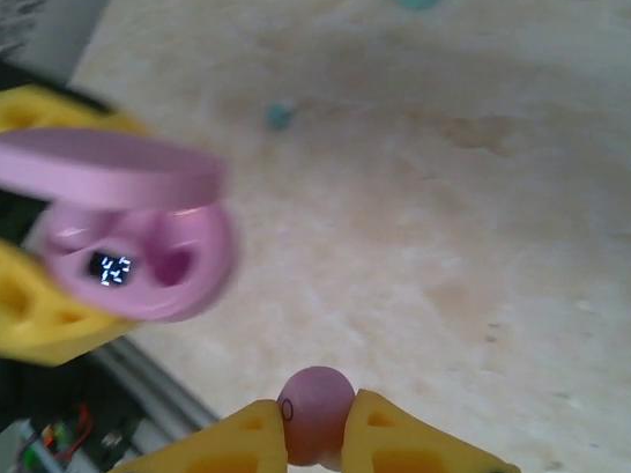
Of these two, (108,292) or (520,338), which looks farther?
(520,338)

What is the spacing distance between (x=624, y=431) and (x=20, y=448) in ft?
1.759

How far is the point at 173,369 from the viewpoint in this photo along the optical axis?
39.1 centimetres

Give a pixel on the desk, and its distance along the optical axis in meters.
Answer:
(520,201), 0.291 meters

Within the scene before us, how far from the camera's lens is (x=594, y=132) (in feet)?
0.920

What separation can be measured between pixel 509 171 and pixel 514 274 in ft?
0.223

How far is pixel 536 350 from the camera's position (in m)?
0.266

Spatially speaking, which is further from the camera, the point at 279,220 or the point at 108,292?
the point at 279,220

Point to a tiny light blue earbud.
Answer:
[279,116]

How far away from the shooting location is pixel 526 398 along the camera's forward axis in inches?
10.34

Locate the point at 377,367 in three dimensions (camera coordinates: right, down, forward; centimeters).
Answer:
(4.2, 8.9, 30.9)

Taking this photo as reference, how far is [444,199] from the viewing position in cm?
31.5

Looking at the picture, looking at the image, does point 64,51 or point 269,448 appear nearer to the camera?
point 269,448

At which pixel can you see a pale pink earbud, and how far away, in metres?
(314, 427), 0.081 metres

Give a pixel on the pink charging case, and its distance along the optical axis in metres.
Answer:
[133, 259], 0.115 metres

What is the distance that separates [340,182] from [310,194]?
0.027 metres

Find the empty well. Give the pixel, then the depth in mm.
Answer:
(168, 265), 119 mm

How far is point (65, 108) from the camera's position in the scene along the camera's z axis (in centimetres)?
13.6

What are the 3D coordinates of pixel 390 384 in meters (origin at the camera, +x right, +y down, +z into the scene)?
(0.050, 0.099, 0.301)

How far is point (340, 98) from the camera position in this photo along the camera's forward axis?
1.231ft

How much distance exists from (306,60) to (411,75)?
0.101 meters

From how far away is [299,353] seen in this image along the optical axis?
1.110ft
